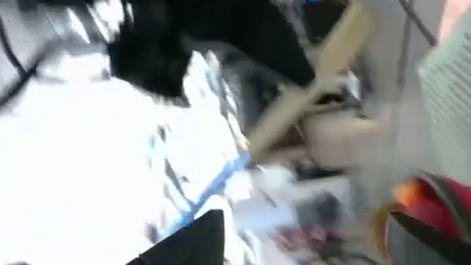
- the knife located at (x=321, y=64) in-plane end effector correction: Right: 0.018 meters, up: 0.033 meters.
- forward distance from the fingertips along the gripper's pointing direction to the knife located at (x=321, y=64): 0.131 meters.
